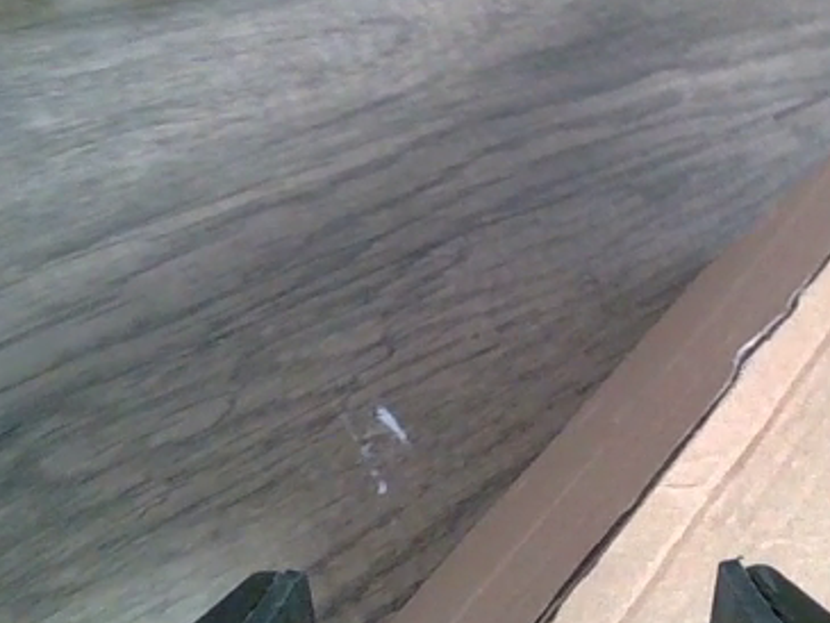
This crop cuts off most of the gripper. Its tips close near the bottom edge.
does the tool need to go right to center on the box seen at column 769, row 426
Yep
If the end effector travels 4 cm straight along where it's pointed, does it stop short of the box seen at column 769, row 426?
Yep
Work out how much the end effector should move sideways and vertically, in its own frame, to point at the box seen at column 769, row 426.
5.1 cm right, then 2.6 cm down
